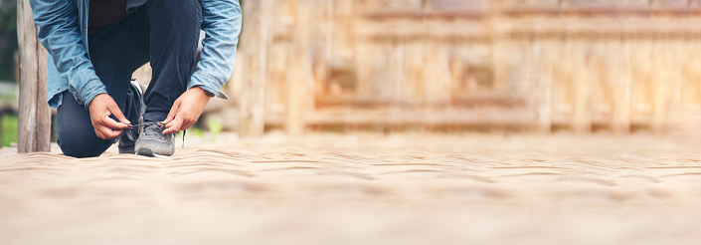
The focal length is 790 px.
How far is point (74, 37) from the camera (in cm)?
207.7
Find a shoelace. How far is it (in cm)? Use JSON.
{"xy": [154, 123], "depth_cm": 206.2}
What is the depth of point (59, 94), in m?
2.278
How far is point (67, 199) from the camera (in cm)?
146.1
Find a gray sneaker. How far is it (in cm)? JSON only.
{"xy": [132, 132], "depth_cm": 234.9}
